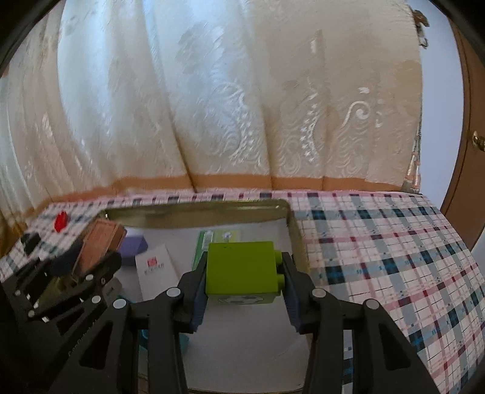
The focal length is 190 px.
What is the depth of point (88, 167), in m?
0.317
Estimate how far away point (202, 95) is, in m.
0.243
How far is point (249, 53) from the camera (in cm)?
19.6
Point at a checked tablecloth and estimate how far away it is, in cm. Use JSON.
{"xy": [379, 242], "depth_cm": 21.0}
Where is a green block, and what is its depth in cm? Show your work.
Pixel: (242, 268)
Edges: (206, 274), (276, 272)
Size in the image = sqrt((276 - 206)^2 + (274 - 272)^2) = 70 px
Real size: about 3.7 cm
Distance = focal length * real size / size in the image = 190 * 3.7 / 70 = 10.0 cm
